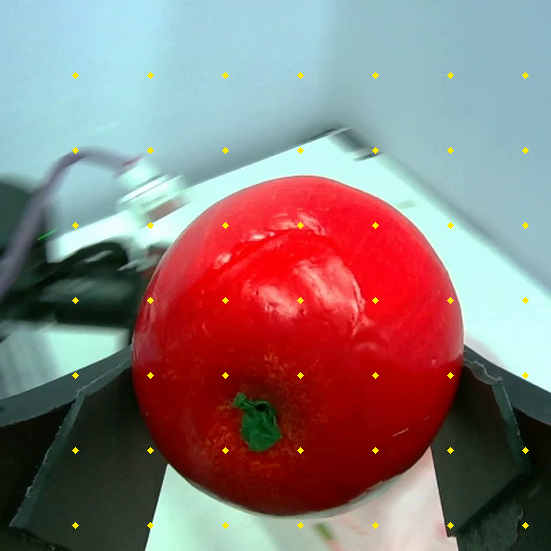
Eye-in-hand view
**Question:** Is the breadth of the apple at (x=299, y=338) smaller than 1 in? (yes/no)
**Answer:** no

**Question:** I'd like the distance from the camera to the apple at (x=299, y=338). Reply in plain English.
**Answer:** Maybe 3.2 in.

